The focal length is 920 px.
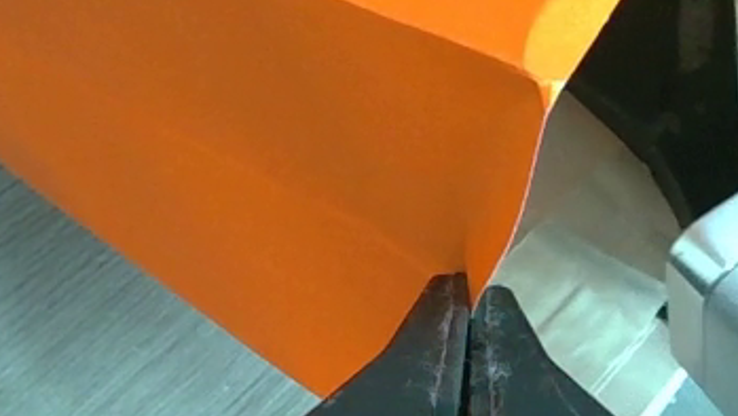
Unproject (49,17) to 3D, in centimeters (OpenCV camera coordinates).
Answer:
(-5.8, -3.5, 17.6)

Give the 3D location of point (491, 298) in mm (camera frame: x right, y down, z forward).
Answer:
(17, 13, 127)

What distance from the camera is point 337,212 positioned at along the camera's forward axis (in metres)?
0.15

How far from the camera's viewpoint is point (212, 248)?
0.19 metres

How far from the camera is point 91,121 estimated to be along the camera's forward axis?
0.628 feet

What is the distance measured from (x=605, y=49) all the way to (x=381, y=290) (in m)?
0.13

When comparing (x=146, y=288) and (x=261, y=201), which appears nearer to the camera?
(x=261, y=201)

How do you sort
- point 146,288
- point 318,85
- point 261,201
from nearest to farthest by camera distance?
point 318,85
point 261,201
point 146,288

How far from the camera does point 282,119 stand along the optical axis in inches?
5.58

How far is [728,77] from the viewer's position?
0.23 meters

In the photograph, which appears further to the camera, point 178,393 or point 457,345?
point 178,393

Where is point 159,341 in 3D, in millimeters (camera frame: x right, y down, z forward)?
(-78, 50, 361)

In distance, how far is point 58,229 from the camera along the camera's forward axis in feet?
1.14

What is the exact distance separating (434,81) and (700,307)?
5.2 cm

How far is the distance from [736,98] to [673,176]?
31 millimetres

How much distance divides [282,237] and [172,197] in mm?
32

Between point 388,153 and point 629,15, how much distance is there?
0.15 m

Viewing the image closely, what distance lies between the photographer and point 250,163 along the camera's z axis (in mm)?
157

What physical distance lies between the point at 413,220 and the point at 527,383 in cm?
4.5

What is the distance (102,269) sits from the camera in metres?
0.35

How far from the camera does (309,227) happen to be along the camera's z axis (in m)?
0.16

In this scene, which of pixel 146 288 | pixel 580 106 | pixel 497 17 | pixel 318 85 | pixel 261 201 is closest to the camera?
pixel 497 17

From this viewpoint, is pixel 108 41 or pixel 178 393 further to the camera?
pixel 178 393
